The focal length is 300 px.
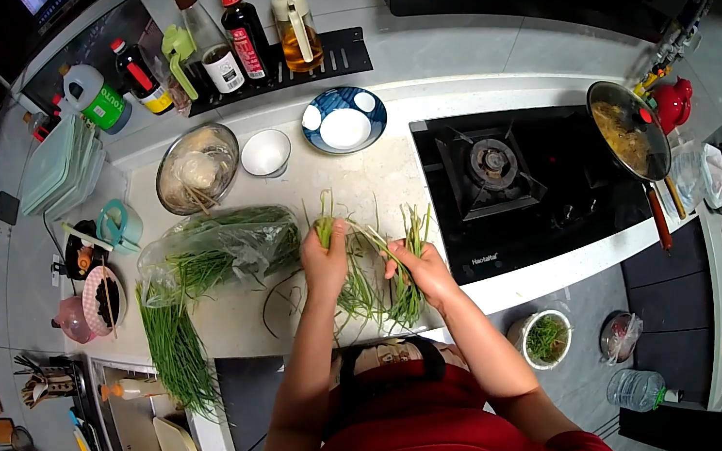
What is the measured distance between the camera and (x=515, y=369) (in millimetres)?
351

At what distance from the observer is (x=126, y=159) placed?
72.7cm

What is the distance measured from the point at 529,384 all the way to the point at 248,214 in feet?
2.05

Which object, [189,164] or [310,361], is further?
[189,164]

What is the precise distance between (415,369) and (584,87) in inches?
40.04

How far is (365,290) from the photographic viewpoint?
2.107ft

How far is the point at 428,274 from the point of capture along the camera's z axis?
395 millimetres

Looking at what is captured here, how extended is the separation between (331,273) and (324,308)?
4.8 cm

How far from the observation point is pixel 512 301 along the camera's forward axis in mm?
621

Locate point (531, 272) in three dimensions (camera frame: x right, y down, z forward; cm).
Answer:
(41.8, 11.9, 64.0)

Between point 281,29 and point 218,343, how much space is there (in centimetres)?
70.8

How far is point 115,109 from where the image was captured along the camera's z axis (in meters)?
0.58

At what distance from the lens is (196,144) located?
0.79 m

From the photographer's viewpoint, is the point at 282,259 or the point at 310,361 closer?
the point at 310,361

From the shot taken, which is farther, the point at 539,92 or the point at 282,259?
the point at 539,92

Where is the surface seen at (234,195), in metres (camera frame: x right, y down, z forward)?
(-0.329, -0.076, 0.730)

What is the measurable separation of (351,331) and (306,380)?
0.27m

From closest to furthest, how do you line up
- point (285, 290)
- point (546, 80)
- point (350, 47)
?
1. point (350, 47)
2. point (285, 290)
3. point (546, 80)

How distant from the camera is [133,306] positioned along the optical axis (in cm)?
65.9

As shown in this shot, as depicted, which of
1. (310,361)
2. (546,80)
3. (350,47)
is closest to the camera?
(310,361)

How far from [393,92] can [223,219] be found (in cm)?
54.6

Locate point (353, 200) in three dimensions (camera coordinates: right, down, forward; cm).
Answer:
(-1.7, -6.0, 70.9)

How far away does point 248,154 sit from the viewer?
699mm
